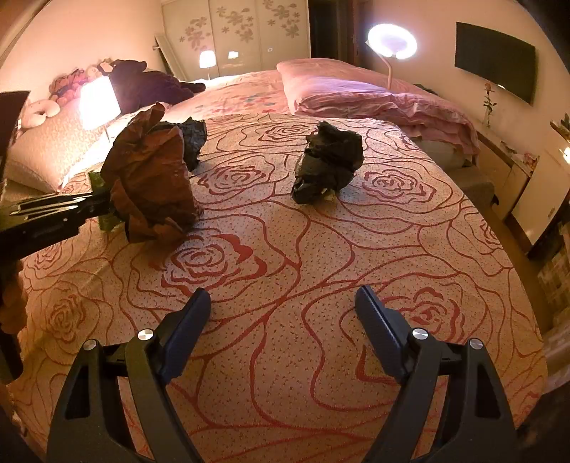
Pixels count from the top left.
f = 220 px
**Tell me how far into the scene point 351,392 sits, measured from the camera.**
8.4 cm

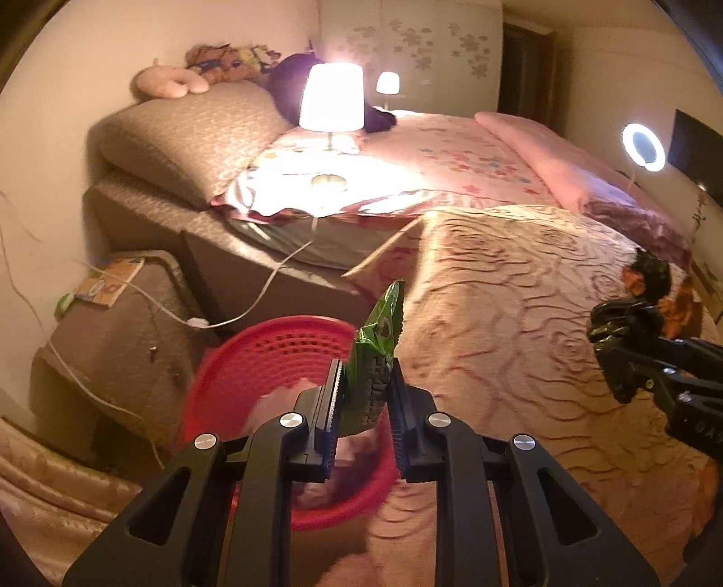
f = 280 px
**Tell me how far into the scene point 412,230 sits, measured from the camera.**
35.5 cm

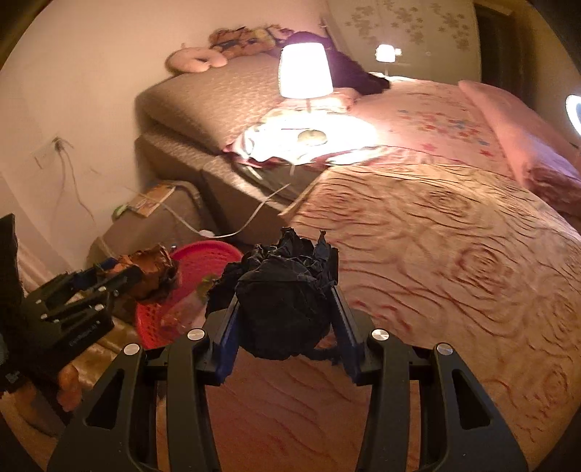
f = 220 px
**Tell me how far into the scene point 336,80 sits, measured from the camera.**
109.7 cm

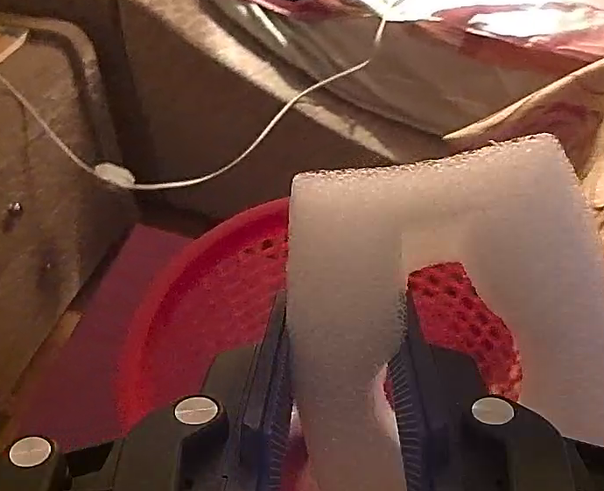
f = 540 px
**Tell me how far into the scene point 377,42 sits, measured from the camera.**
66.6 cm

